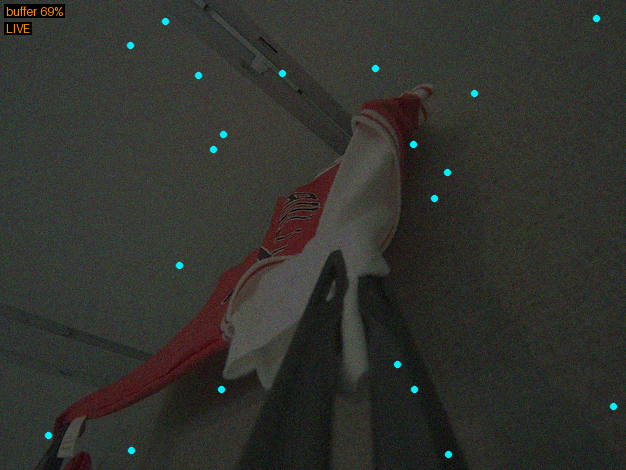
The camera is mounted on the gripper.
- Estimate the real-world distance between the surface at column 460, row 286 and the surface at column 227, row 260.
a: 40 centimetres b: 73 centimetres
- b
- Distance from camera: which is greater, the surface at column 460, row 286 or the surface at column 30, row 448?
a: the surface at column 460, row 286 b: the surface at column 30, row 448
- b
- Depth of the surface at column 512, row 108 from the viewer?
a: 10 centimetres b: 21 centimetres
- b
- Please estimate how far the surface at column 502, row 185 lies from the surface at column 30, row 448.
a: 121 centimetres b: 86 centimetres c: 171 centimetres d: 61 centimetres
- a
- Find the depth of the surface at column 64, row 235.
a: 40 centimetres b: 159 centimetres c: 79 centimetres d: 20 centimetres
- c
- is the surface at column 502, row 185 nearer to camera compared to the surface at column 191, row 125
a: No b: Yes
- b
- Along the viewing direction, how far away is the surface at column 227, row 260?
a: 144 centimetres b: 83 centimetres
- b
